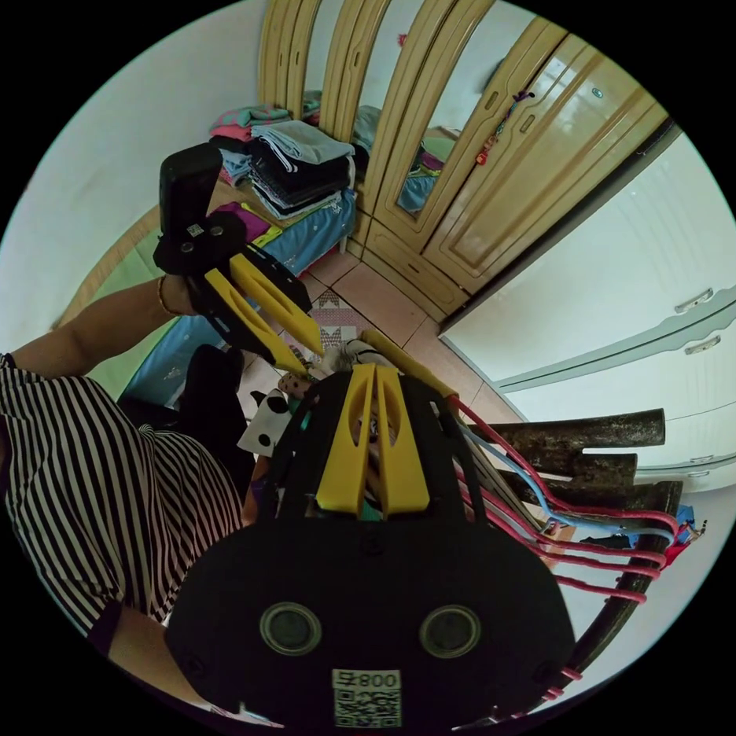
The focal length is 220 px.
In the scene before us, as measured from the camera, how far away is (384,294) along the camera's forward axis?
1.902 meters

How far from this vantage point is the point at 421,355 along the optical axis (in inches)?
72.58

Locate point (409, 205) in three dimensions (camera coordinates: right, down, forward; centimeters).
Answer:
(25.9, -105.0, 119.7)

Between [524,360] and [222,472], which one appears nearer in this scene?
[222,472]

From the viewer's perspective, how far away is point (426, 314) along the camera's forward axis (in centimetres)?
194.3

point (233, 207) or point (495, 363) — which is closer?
point (233, 207)

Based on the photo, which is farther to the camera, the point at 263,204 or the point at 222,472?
the point at 263,204

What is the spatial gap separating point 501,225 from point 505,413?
5.702 feet

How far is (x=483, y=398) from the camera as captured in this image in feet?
6.332

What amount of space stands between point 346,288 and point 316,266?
33.5 centimetres

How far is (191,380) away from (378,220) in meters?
1.546

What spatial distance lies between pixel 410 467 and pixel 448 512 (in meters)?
0.019

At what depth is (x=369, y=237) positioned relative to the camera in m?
1.639

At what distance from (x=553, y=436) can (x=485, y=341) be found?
1481 millimetres

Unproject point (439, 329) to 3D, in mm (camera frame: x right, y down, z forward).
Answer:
(656, -352, 1942)

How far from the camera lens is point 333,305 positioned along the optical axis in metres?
1.776

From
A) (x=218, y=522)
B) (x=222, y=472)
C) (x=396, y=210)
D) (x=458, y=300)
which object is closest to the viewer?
(x=218, y=522)

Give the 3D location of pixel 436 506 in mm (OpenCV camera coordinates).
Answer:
(20, 41, 57)

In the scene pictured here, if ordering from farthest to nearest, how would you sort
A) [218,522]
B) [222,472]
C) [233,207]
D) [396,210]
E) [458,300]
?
[458,300] > [396,210] > [233,207] > [222,472] > [218,522]

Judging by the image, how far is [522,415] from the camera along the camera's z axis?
6.355ft

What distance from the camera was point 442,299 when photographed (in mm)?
1675

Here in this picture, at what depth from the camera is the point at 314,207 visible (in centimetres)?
114.5

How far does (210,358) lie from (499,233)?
4.997ft
